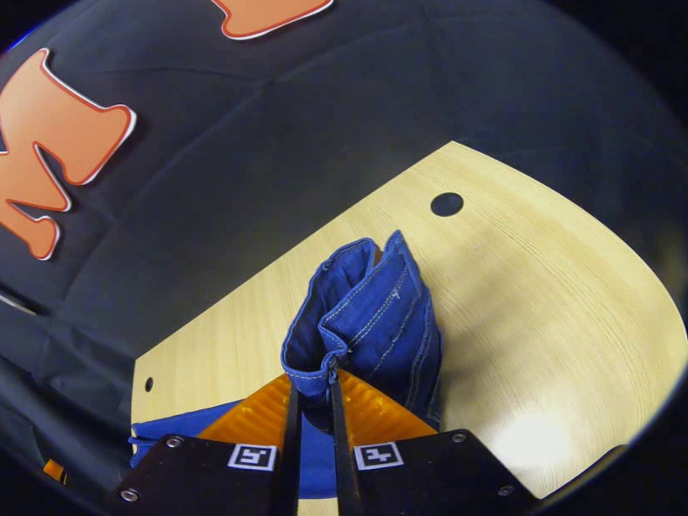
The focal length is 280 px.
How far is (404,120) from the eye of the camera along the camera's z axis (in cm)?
40.6

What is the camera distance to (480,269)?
0.328 metres

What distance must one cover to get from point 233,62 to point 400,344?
15.10 inches

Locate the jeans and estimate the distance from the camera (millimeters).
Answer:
(370, 319), 159 millimeters

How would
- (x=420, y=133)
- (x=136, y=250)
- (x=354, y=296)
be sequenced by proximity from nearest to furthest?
(x=354, y=296) → (x=136, y=250) → (x=420, y=133)

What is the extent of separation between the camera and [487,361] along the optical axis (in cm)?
25.1

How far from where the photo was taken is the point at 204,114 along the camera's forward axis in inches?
10.63

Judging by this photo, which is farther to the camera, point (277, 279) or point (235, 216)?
point (277, 279)

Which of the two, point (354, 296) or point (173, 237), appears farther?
point (173, 237)

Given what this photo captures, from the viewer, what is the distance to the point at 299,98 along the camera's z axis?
31.0 centimetres

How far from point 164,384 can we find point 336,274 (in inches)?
24.71

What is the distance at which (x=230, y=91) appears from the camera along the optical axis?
26.0cm

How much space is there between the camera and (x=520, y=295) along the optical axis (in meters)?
0.277

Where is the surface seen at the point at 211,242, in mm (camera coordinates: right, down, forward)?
(-235, -32, 440)

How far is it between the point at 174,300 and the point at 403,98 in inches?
25.31

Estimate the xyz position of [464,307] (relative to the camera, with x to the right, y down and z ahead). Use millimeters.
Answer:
(151, 67, 307)

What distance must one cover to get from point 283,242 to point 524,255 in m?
0.419

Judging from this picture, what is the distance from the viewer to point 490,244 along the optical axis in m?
0.341
